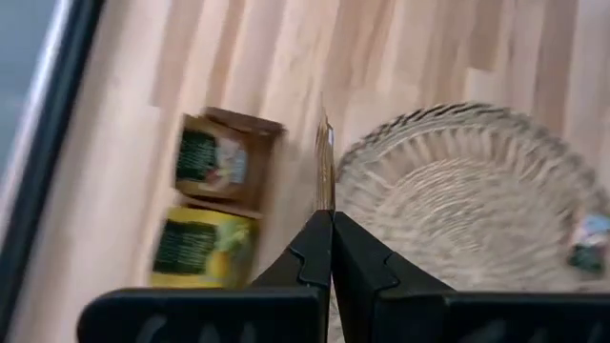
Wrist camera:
* **3D dist the green packet at (211,156) to the yellow packet at (196,247) (inches):** 3
* **depth to the yellow packet at (196,247) (inches):** 10
* **the green packet at (211,156) range from camera (inches):** 11
* **farther target (the point at (184,73), the point at (178,260)):** point at (184,73)
* **distance from camera to the point at (478,40) (inches):** 14
* **depth of the point at (168,91) (inches):** 13
* **nearer item, the point at (122,213) vs the point at (381,44):** point at (122,213)
